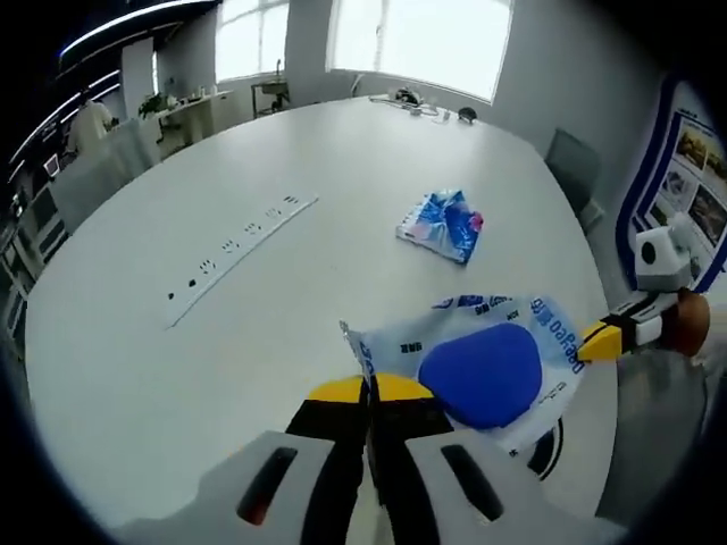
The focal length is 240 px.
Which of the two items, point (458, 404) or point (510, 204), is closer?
point (458, 404)

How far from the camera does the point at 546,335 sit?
0.170 metres

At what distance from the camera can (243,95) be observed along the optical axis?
8.282ft

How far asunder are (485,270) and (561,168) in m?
1.731

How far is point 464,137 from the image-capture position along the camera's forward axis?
0.819 metres

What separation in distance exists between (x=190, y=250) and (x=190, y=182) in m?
0.248

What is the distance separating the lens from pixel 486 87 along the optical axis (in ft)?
4.825

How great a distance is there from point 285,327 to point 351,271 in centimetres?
9.8

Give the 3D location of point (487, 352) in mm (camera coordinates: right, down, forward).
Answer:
(81, 56, 143)

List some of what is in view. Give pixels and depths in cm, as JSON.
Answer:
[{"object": "small blue packet", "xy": [443, 224], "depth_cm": 28.1}, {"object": "wipes pack", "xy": [483, 369], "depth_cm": 13.5}, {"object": "white table", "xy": [170, 341], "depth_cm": 17.9}]

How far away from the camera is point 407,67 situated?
1.664 m

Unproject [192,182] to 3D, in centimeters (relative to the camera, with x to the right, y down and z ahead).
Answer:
(-38.2, -18.9, 38.5)

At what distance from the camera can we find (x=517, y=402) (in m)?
0.127

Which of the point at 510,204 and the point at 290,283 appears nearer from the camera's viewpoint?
the point at 290,283

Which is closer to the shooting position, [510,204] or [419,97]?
[510,204]

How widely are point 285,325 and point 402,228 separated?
0.205 meters

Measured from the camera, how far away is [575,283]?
0.315 metres

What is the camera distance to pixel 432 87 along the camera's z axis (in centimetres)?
166.6
